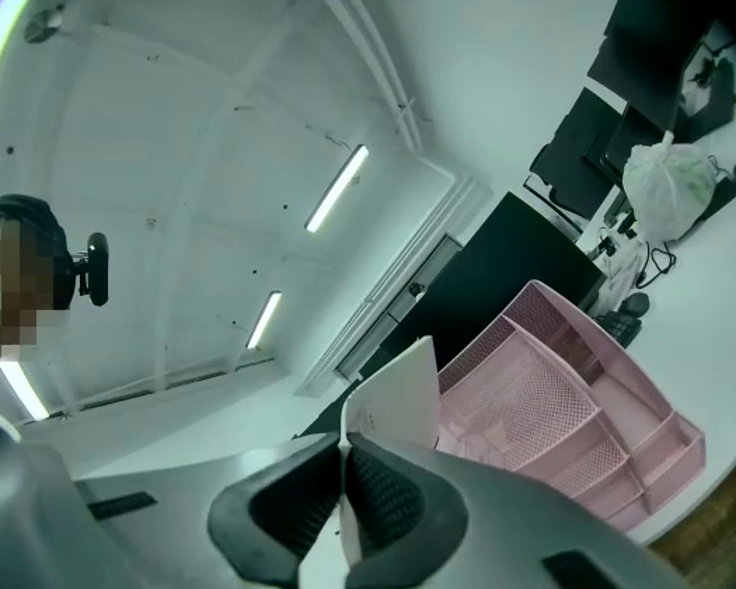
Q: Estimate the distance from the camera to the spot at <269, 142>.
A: 1.84 m.
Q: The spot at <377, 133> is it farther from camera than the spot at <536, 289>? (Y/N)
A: Y.
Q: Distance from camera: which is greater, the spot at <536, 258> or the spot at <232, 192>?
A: The spot at <232, 192>.
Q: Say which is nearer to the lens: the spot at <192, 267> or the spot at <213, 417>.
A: The spot at <192, 267>.
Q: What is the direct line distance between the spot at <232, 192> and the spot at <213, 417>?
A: 3.15 m.
